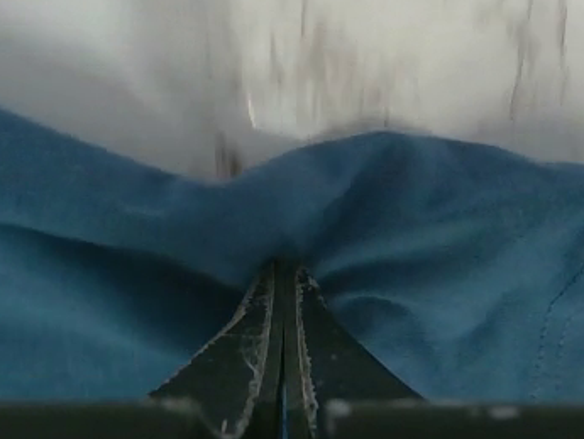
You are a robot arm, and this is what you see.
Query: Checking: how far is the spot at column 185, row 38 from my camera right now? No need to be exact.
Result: The spot at column 185, row 38 sits about 0.13 metres away.
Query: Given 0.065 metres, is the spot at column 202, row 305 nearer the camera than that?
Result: no
